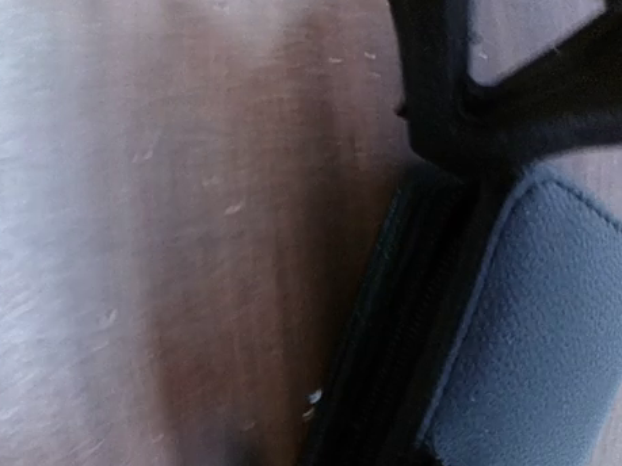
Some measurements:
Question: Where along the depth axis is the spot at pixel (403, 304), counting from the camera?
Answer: 11.9 centimeters

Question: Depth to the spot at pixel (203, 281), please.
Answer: 10.8 centimeters

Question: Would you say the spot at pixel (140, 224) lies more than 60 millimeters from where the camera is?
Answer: yep

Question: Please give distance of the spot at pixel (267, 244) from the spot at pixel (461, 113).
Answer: 5.5 centimeters

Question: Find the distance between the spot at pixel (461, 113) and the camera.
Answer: 8.3 centimeters

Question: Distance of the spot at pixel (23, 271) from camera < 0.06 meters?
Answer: nope

